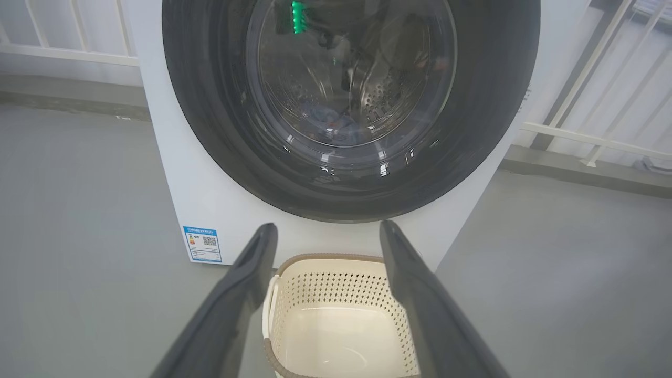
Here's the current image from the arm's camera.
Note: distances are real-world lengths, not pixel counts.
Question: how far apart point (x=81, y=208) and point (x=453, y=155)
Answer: about 0.870 m

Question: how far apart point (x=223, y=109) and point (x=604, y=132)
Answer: about 1.758 m

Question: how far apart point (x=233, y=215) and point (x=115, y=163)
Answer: about 0.619 m

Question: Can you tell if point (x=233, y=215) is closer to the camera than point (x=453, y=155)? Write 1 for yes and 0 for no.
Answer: 0

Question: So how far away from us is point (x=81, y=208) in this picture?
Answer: about 0.632 m

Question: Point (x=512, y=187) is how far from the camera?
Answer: about 1.126 m

